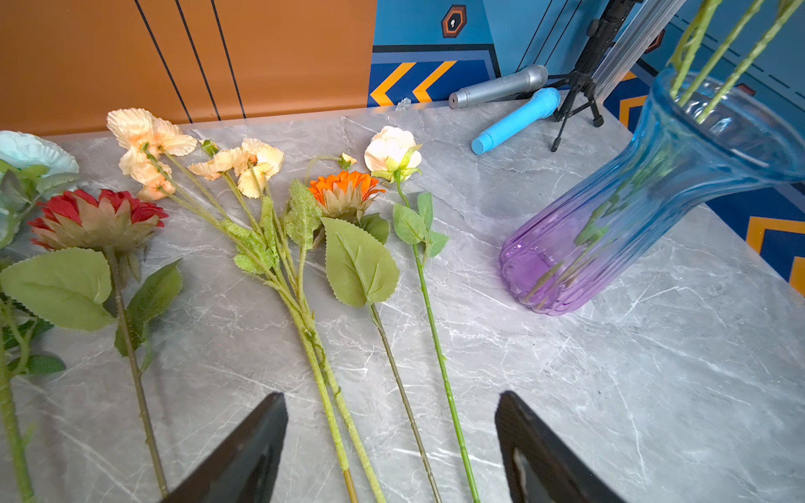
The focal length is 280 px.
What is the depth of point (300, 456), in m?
0.23
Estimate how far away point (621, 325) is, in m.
0.35
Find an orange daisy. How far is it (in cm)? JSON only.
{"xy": [345, 193], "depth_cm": 29.2}
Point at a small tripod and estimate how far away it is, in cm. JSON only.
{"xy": [602, 30], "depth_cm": 45.8}
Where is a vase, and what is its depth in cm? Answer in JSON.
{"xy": [683, 163], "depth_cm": 17.7}
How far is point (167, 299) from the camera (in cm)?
25.1
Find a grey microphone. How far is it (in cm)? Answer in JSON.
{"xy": [529, 79], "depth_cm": 55.7}
